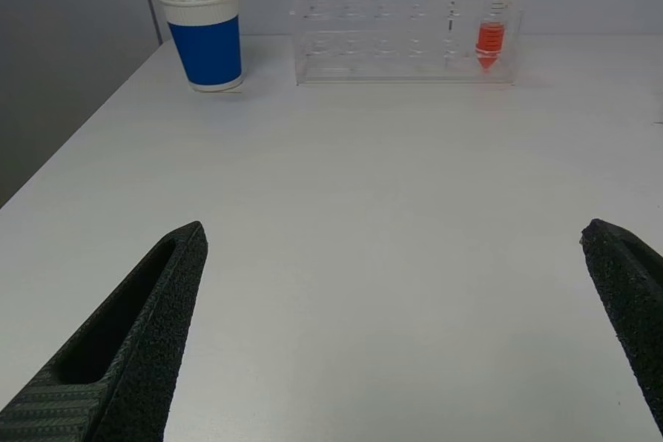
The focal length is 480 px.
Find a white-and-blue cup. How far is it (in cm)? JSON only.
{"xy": [202, 13], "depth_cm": 45.8}
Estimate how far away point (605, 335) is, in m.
0.26
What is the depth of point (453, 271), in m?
0.30
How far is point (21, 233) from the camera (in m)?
0.33
